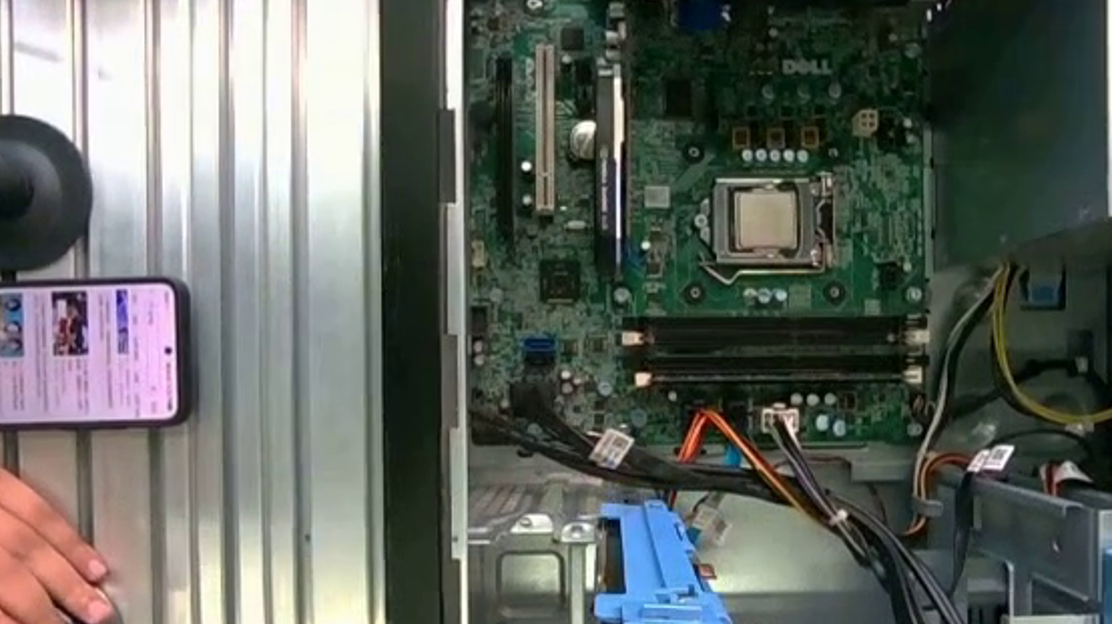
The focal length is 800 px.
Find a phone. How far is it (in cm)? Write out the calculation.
Position in the image: (71, 356)
Endpoints: (78, 282), (81, 428)
Span in the image = sqrt((81 - 78)**2 + (428 - 282)**2) = 146 px
Actual span ~ 7.8 cm
Distance from the camera = focal length * actual span / span in the image = 800 * 7.8 / 146 = 42.7 cm
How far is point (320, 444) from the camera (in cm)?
43.4
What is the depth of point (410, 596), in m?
0.26
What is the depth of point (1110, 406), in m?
0.43
